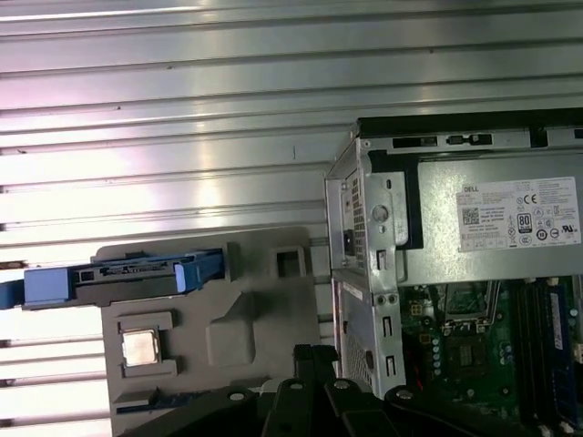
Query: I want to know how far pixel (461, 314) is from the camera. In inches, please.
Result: Its depth is about 14.1 in.
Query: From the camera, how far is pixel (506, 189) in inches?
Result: I'd say 8.8 in.
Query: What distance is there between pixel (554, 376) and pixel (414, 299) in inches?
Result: It's about 6.1 in.
